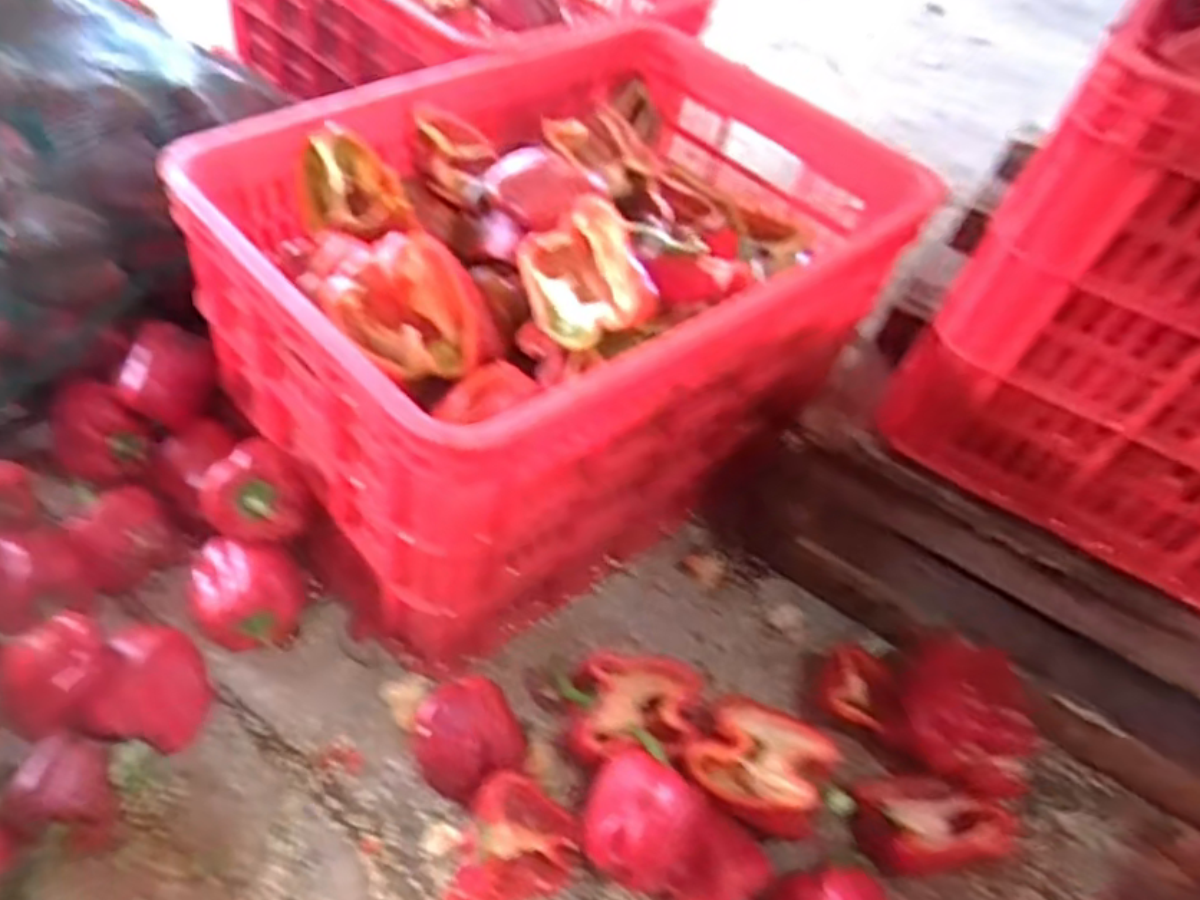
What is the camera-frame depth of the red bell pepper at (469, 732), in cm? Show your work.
Opposite edges: (450, 679), (516, 770)
True size parallel to the image plane ≈ 8.1 cm
Size in the image = √((516 − 450)² + (770 − 679)²) = 112 px
Focal length ≈ 840 px
Distance from the camera = focal length × true size / size in the image = 840 × 8.1 / 112 = 60.8 cm
